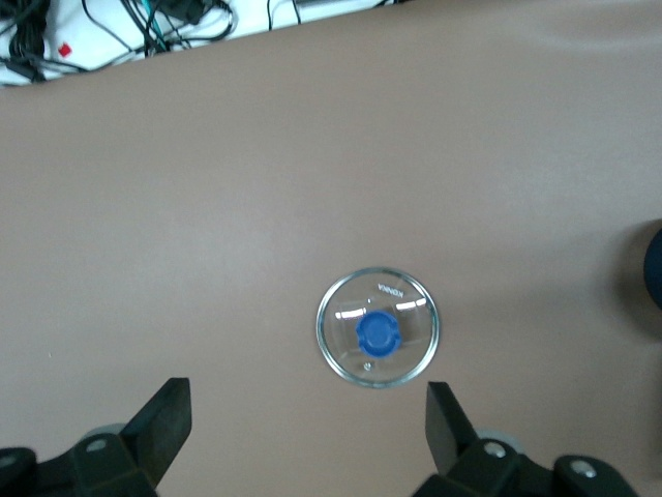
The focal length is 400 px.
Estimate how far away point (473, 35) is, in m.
0.56
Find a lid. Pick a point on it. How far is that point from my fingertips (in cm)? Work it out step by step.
Where the fingertips would meet: at (309, 404), depth: about 16.4 cm
Lid: at (378, 318), depth: about 52.5 cm
Forward = object depth - fingertip depth = 52.5 - 16.4 = 36.1 cm
Right of the fingertips: about 6.8 cm
Down from the fingertips: about 2.3 cm
Straight-line distance = sqrt(forward^2 + right^2 + down^2) = sqrt(36.1^2 + 6.8^2 + 2.3^2) = 36.8 cm
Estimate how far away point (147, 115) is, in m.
0.60
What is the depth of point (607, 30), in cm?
54.2
